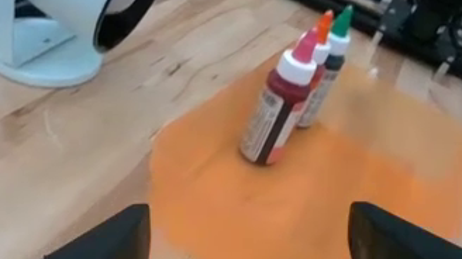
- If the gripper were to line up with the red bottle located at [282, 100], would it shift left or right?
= right
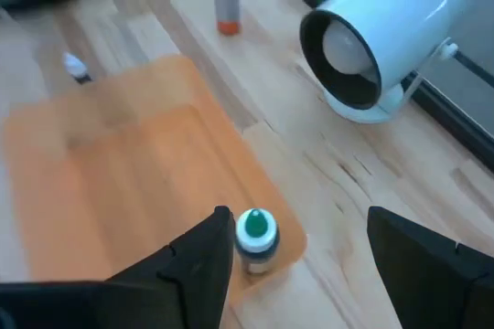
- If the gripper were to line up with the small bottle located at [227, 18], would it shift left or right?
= left
